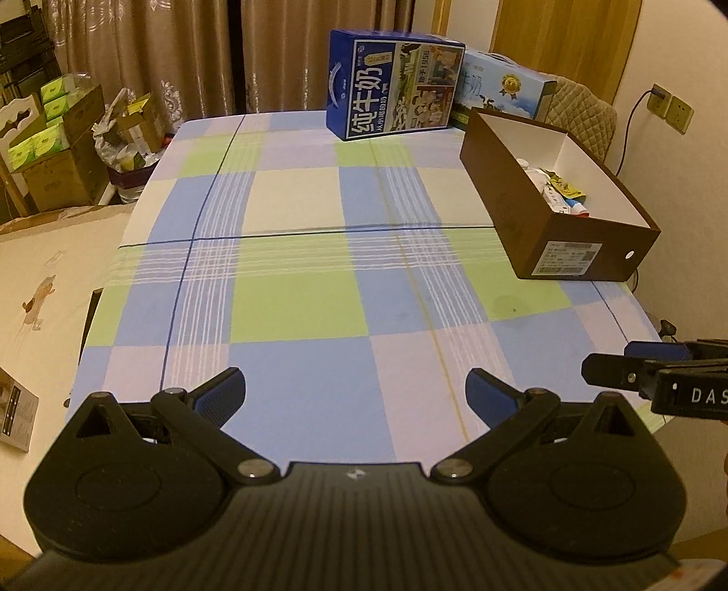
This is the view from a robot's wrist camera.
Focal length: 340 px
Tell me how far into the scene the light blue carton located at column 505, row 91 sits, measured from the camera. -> 0.612m
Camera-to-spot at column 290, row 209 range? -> 0.493m
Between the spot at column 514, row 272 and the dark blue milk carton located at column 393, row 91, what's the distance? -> 0.435m
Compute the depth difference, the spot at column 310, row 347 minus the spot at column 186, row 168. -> -0.210m
